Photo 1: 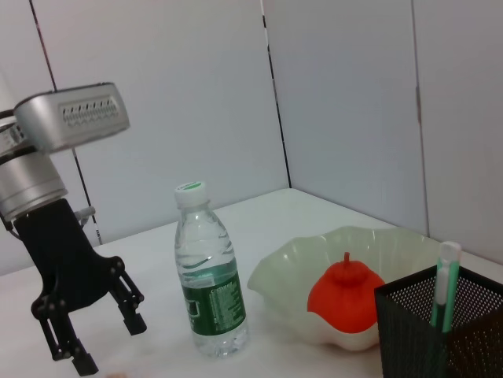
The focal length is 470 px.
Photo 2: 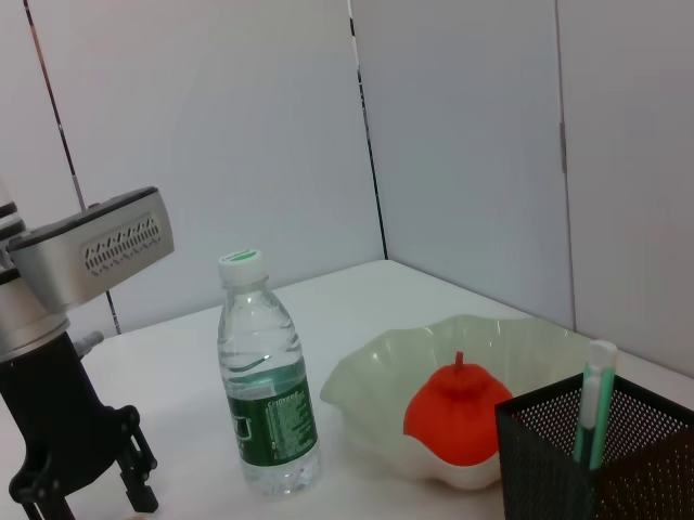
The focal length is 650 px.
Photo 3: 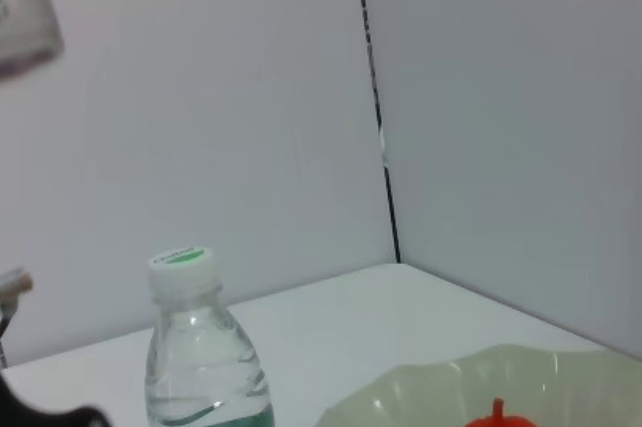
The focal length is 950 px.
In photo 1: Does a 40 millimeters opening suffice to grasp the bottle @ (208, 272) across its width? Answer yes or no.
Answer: No
